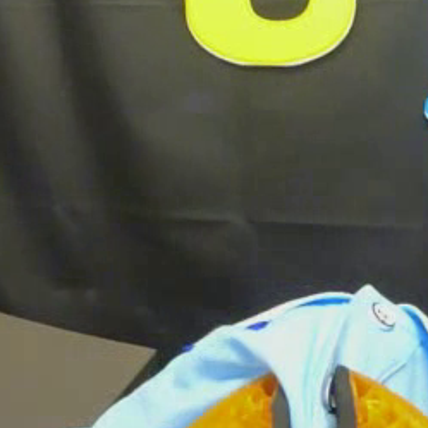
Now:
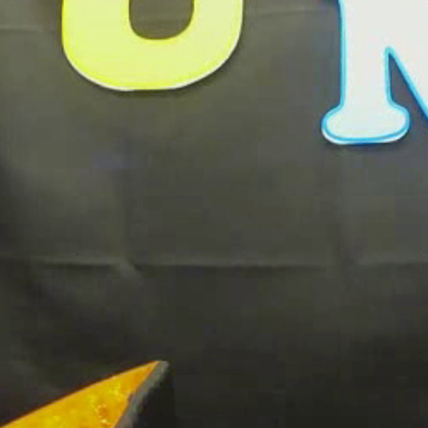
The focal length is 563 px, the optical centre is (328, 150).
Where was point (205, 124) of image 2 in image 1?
[319, 99]
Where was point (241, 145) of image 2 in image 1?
[352, 121]
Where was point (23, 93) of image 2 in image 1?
[148, 64]
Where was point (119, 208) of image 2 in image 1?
[239, 171]
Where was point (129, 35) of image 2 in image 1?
[250, 14]
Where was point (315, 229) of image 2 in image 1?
[413, 198]
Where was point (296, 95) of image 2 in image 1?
[403, 78]
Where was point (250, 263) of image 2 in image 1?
[353, 224]
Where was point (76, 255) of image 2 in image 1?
[197, 211]
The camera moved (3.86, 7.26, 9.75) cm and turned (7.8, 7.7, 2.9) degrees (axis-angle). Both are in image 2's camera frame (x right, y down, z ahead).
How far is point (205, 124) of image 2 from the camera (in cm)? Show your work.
In image 1: (319, 99)
Lens distortion: too large to triangulate
Depth ≈ 74.8 cm
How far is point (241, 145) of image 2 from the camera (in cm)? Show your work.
In image 1: (352, 121)
Lens distortion: too large to triangulate
Depth ≈ 74.1 cm
